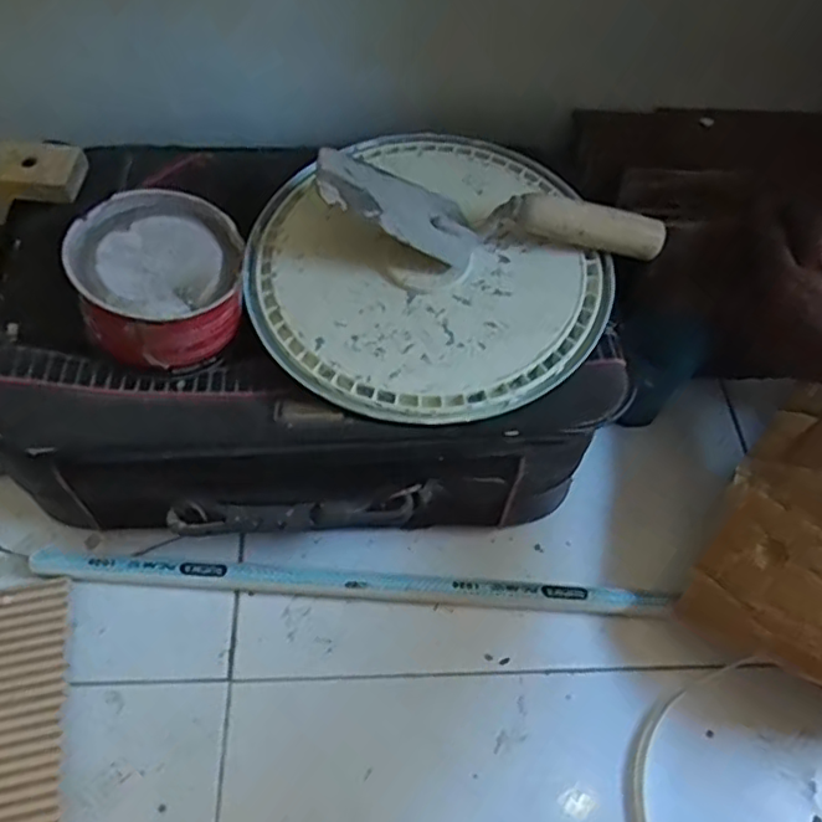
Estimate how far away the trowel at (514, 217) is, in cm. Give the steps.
Endpoints: (316, 182), (660, 252)
Physical size ≈ 28.8 cm
Size in the image = √((660 - 316)² + (252 - 182)²) = 351 px
Focal length ≈ 720 px
Distance from the camera = focal length · physical size / size in the image = 720 · 28.8 / 351 = 59.1 cm
